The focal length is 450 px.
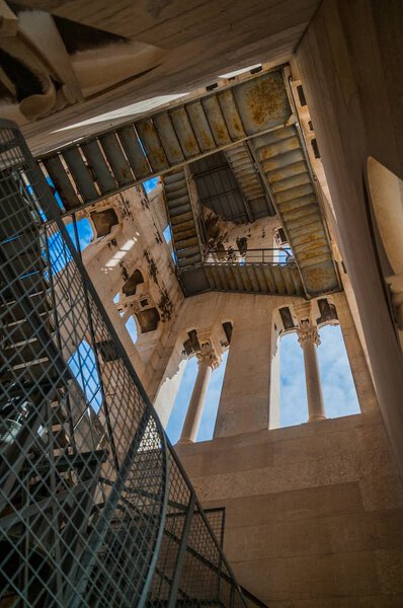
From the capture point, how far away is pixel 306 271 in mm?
14484

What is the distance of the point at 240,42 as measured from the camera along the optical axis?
3.45m

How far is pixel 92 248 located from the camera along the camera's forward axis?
13.5 metres

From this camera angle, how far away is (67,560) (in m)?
3.45

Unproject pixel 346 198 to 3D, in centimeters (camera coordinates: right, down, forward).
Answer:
(131, -96, 406)

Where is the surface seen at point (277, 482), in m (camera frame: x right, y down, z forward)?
(1.31, 3.06, 7.69)

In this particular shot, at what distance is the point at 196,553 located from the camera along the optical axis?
204 inches

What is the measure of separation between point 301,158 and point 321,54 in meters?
9.69

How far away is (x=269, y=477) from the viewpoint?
25.8 ft

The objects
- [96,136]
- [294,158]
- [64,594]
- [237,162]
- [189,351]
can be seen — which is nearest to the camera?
[64,594]

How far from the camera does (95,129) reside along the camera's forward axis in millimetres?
5766

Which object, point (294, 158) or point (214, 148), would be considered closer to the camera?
point (214, 148)

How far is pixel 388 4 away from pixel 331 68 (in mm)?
1267

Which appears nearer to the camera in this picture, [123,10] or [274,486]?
[123,10]

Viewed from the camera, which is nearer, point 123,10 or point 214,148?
point 123,10

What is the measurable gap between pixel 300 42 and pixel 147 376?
10.6m

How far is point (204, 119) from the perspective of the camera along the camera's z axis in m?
10.1

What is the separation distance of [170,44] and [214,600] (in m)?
5.39

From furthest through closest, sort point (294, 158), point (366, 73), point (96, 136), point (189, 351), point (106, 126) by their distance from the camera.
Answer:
point (189, 351), point (294, 158), point (96, 136), point (106, 126), point (366, 73)

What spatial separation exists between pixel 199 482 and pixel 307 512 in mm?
2298

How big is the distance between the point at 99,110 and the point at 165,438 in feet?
10.9

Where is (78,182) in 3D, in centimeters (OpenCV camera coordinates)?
(-271, -266, 988)

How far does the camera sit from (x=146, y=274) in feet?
52.1
